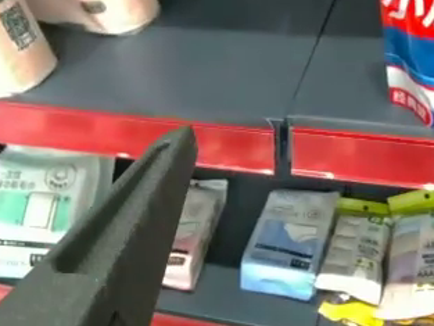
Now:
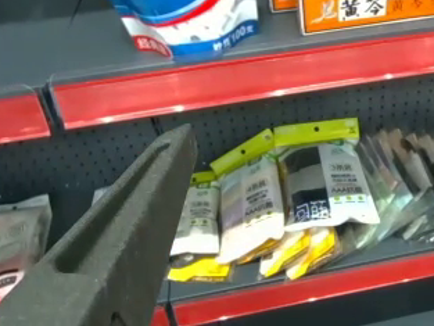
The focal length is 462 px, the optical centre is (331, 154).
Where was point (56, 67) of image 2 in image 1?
[298, 100]
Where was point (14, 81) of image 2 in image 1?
[255, 107]
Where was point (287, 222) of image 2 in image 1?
out of view
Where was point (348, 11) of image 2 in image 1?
out of view
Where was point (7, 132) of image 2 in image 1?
[234, 159]
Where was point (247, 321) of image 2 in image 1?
out of view
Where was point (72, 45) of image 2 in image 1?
[317, 75]
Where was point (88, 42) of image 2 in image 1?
[333, 75]
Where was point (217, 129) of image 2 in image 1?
hidden
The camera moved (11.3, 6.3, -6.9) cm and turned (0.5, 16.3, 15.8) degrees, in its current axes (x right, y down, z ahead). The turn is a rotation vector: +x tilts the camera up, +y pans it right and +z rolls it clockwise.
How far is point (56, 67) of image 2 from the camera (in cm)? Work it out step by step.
Same point in image 1: (298, 100)
Lens distortion: small
With the camera's turn undone = (298, 100) rotated by (-0.5, -16.3, -15.8) degrees = (147, 131)
Disparity in x = 147 - 56 = 91 px
Pixels from centre = 147 - 331 = -184 px
Depth = (focal length * move right - pixels from centre * move ahead) / disparity = (462 * 11.3 - (-184) * (-6.9)) / 91 = (5220.6 - 1269.6) / 91 = 3951 / 91 = 43.4 cm
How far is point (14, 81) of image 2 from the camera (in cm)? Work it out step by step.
Same point in image 1: (255, 107)
Lens distortion: small
With the camera's turn undone = (255, 107) rotated by (-0.5, -16.3, -15.8) degrees = (100, 151)
Disparity in x = 100 - 14 = 86 px
Pixels from centre = 100 - 331 = -231 px
Depth = (focal length * move right - pixels from centre * move ahead) / disparity = (462 * 11.3 - (-231) * (-6.9)) / 86 = (5220.6 - 1593.9) / 86 = 3626.7 / 86 = 42.2 cm
